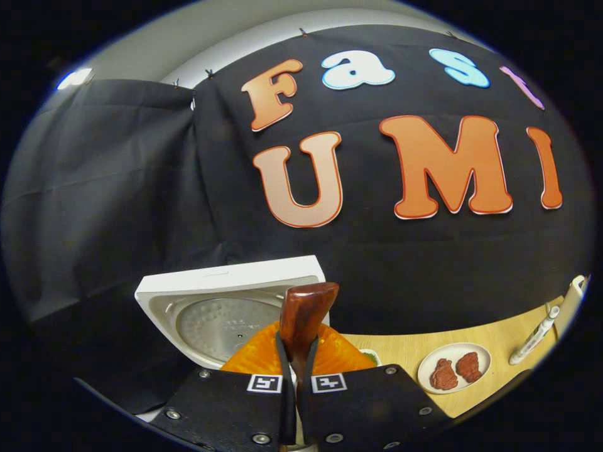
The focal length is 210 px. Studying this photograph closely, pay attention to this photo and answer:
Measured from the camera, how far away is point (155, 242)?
0.554 metres

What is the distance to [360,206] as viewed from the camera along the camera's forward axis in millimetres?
540

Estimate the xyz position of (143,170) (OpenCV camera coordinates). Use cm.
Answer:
(-56.8, -23.3, 53.2)

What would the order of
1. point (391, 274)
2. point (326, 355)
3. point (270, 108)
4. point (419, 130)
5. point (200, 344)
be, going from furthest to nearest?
point (270, 108) → point (391, 274) → point (419, 130) → point (200, 344) → point (326, 355)

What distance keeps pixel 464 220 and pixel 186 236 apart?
917mm

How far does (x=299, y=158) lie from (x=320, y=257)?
36.0cm

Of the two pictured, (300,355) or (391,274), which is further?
(391,274)

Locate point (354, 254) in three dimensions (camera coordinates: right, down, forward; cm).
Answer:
(15.8, 9.6, 57.7)

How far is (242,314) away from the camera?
0.637ft

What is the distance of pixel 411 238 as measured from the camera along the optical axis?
49.2 centimetres

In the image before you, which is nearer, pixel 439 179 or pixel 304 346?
pixel 304 346

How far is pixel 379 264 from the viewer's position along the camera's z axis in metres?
0.547

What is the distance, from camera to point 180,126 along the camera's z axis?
0.678 meters

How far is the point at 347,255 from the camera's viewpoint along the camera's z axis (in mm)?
589

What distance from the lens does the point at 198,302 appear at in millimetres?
181

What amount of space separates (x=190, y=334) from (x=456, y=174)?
2.201 ft

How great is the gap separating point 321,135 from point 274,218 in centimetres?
34.6

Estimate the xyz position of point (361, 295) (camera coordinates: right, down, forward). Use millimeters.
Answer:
(195, 254, 591)

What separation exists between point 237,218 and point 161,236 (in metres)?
0.304

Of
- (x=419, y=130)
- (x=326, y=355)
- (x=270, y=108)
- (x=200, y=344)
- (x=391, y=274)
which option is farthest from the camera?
(x=270, y=108)

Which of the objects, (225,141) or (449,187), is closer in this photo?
(449,187)

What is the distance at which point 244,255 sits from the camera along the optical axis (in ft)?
2.526

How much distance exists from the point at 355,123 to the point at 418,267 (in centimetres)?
49.4
